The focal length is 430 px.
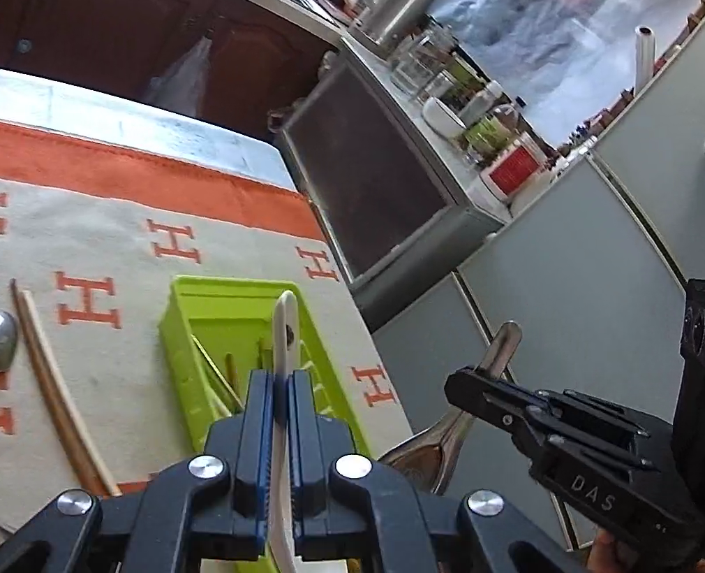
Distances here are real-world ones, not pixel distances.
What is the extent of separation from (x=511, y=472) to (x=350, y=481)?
0.66 metres

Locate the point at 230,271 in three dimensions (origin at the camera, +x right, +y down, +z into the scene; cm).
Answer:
(-11.0, -1.3, 37.9)

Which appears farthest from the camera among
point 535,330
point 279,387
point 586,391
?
point 535,330

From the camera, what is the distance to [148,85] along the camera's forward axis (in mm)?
906

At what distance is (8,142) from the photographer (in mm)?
269

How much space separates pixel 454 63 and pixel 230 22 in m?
0.60

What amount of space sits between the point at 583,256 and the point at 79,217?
67.3 cm

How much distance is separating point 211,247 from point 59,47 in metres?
0.80

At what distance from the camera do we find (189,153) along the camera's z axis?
1.462ft

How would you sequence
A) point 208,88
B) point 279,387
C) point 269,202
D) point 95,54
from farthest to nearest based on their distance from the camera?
point 208,88 → point 95,54 → point 269,202 → point 279,387

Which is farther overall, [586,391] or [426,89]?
[426,89]

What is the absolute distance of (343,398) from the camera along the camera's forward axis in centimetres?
31.8

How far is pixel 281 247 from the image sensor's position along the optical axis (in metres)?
0.45

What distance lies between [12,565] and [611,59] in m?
1.23

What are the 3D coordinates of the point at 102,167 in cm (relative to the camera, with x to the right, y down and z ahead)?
(-22.7, -10.9, 33.5)

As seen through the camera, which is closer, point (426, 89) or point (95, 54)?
point (95, 54)

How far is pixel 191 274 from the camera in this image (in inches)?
13.55

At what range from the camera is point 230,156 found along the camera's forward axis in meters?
0.50

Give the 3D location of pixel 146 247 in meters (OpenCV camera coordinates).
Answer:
(-0.169, -0.032, 0.324)

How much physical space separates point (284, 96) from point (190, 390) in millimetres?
1065

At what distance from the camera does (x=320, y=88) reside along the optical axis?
107.7 centimetres

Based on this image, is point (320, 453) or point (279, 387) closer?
point (320, 453)

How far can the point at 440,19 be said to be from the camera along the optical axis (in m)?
1.17
